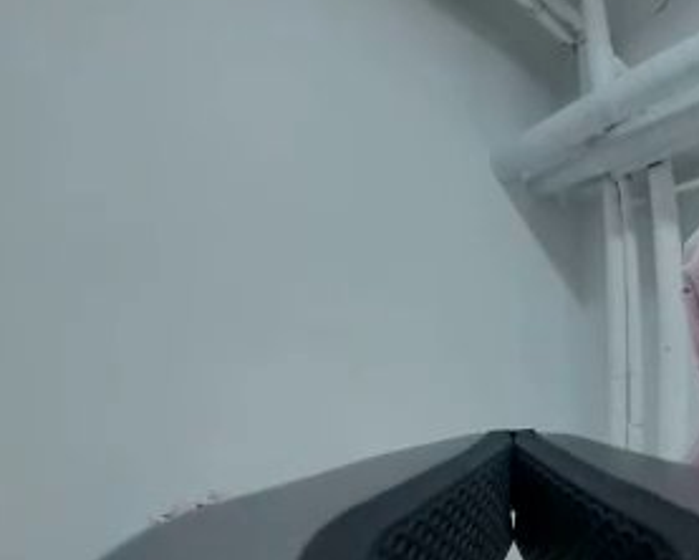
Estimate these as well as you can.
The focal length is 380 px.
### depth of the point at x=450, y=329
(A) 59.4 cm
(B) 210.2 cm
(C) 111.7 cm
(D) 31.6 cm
C

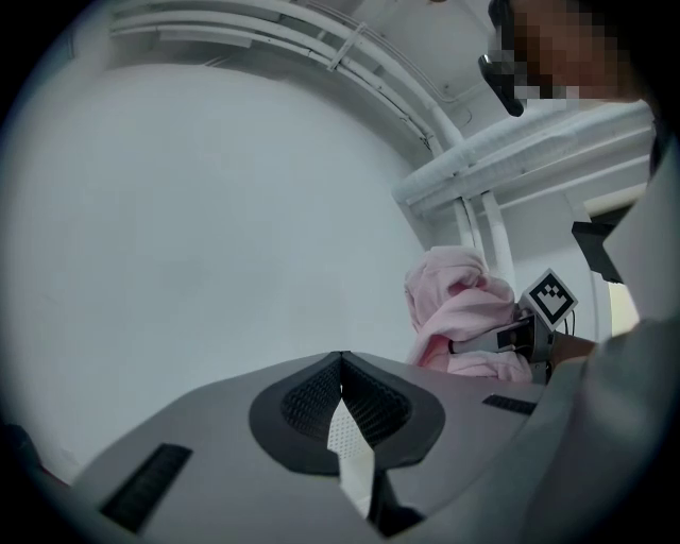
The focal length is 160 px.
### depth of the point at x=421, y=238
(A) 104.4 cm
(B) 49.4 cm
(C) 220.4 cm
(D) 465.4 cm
A

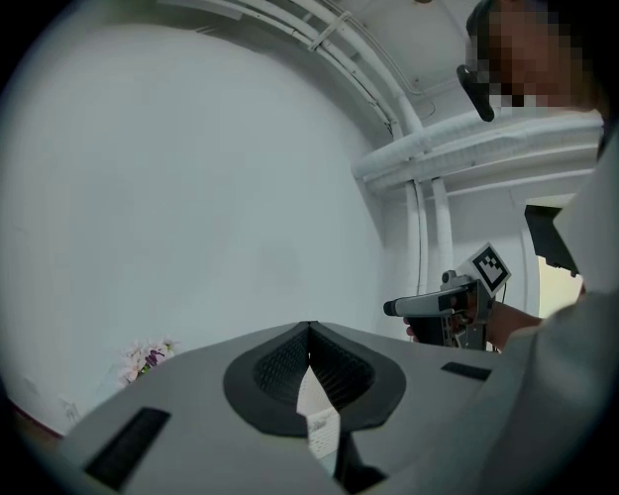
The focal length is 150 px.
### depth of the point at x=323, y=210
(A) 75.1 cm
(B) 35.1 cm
A

